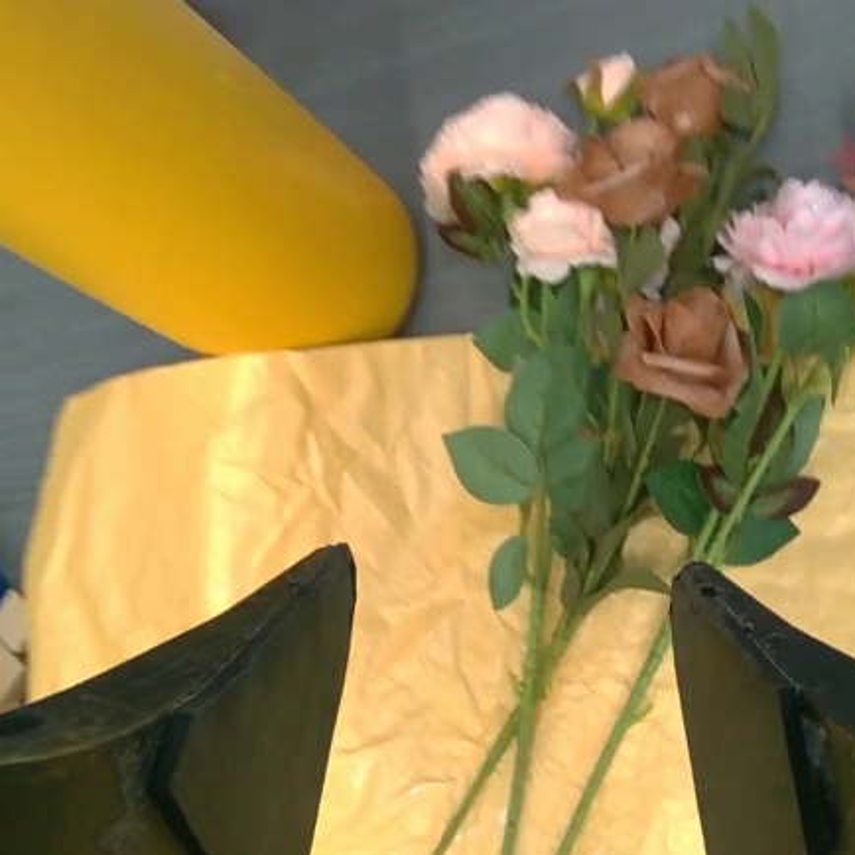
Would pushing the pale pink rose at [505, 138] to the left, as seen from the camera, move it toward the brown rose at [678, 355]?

No.

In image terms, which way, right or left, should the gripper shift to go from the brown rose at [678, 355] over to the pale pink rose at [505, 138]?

Left.

